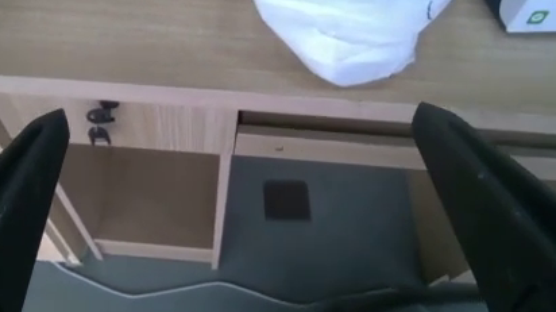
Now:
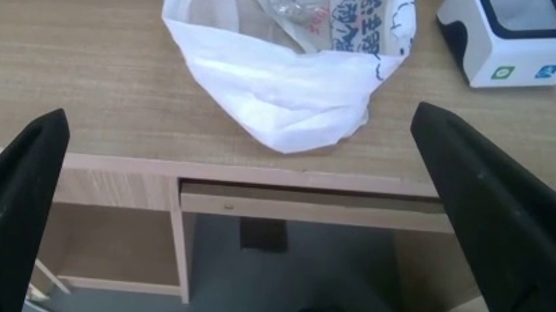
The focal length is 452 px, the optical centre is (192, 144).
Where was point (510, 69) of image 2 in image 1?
[545, 14]
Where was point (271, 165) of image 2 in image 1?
[329, 96]
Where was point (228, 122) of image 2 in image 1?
[288, 61]
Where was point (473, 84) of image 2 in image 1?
[509, 29]
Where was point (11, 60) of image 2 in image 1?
[84, 8]
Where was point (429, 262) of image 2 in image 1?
[450, 226]
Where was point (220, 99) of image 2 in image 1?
[286, 35]
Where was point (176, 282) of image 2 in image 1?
[209, 244]
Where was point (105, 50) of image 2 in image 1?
[170, 0]
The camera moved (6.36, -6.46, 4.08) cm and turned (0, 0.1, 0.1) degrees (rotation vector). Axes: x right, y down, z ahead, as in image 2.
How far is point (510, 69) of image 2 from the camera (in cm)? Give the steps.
Match in image 1: (545, 14)
Lens distortion: too large to triangulate
Depth by eye ~ 42.3 cm
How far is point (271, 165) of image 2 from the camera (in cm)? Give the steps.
Match in image 1: (329, 96)
Lens distortion: small
Without the rotation = (329, 96) rotated by (0, -0.1, -0.1) degrees = (328, 96)
Disparity in y = 96 - 165 = -69 px
Pixels from centre = 96 - 144 = -48 px
Depth = (focal length * move down - pixels from centre * move ahead) / disparity = (452 * (-6.46) - (-48) * 4.08) / (-69) = (-2919.92 - (-195.84)) / (-69) = -2724.08 / (-69) = 39.5 cm
